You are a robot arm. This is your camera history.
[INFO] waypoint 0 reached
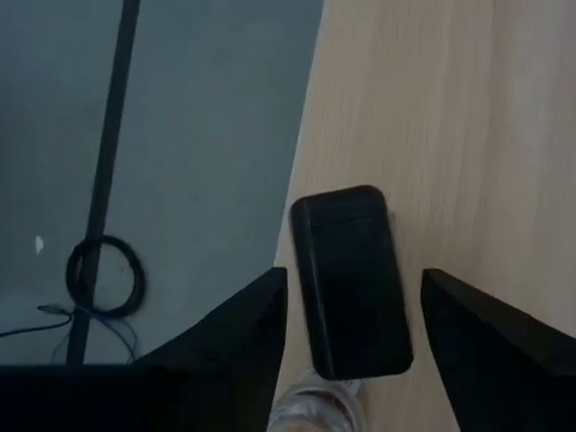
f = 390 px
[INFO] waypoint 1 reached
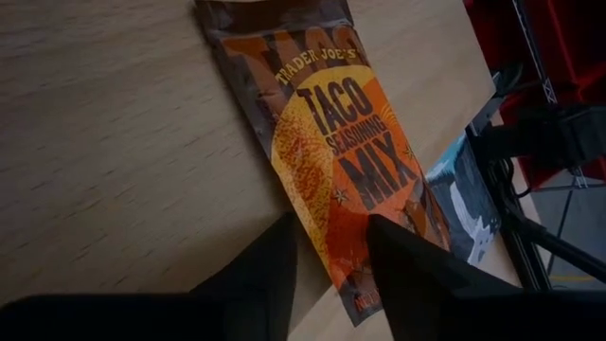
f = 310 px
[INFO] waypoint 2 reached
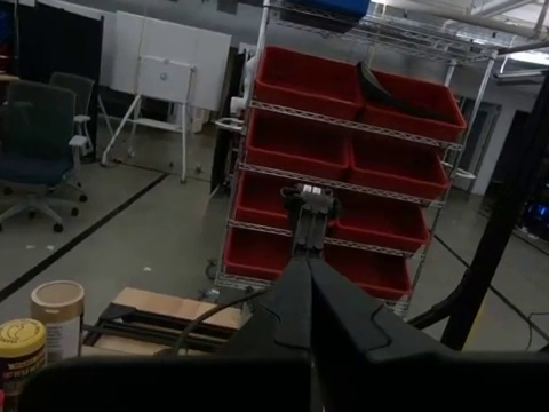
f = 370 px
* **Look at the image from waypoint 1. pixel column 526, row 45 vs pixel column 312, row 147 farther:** Pixel column 526, row 45.
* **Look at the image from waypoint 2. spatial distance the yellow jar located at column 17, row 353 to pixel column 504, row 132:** 644.9 cm.
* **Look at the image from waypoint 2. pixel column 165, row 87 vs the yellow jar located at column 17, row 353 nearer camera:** The yellow jar located at column 17, row 353.
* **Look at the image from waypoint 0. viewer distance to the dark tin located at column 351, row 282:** 10.9 cm.
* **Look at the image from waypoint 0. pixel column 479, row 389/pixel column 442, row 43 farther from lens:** Pixel column 442, row 43.
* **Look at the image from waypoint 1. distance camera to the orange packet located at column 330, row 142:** 11.7 cm.
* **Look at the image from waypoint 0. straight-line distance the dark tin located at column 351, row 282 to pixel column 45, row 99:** 171.2 cm.
